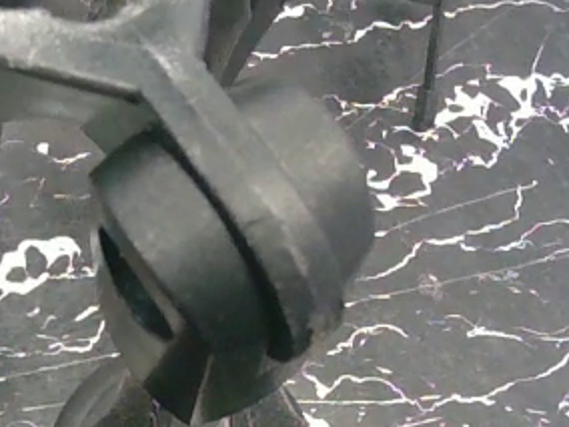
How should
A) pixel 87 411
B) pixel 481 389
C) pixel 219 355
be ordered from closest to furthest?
pixel 219 355 < pixel 87 411 < pixel 481 389

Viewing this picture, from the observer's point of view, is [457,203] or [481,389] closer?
[481,389]

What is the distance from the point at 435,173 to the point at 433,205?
20 millimetres

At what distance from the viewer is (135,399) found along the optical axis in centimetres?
11.1

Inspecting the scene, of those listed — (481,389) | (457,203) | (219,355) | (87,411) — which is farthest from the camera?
(457,203)

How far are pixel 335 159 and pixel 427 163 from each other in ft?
1.171

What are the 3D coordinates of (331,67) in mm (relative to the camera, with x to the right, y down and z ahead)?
(25, -80, 445)

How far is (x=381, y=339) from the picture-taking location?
0.377 m

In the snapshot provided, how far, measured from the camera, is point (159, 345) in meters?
0.077

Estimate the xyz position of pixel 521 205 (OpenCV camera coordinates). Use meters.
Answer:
(0.124, -0.003, 0.426)

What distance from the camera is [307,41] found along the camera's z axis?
451mm

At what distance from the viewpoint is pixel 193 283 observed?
0.069m

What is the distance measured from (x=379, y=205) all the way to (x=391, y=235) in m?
0.017

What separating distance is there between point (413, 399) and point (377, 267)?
6.7 centimetres

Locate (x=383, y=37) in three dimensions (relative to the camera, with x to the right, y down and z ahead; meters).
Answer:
(0.056, -0.100, 0.462)

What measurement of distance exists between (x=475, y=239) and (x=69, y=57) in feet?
1.181

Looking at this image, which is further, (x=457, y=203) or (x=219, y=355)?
(x=457, y=203)

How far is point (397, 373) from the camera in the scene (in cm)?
37.1

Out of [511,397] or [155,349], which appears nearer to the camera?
[155,349]

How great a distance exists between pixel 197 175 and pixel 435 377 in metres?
0.324

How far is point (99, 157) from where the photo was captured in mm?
395

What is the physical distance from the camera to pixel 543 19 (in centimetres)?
48.9

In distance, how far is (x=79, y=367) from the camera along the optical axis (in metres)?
0.343
